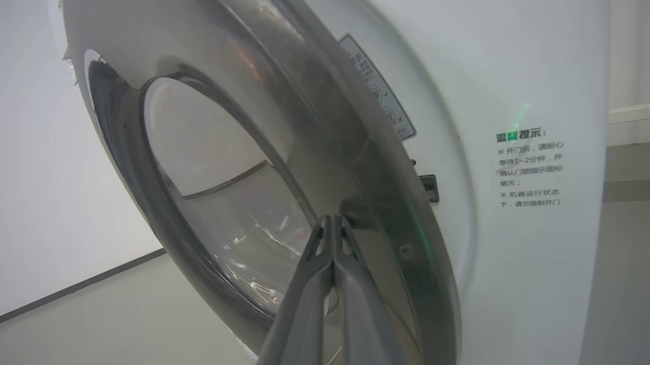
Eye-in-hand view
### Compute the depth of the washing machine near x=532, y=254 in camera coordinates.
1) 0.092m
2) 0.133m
2

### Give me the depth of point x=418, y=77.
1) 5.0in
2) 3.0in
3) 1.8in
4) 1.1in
1

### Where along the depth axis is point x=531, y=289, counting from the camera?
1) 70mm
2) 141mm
2

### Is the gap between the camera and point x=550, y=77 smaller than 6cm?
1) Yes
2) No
2

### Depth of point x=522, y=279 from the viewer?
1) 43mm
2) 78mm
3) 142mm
3

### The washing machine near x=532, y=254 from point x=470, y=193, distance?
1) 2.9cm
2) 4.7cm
2

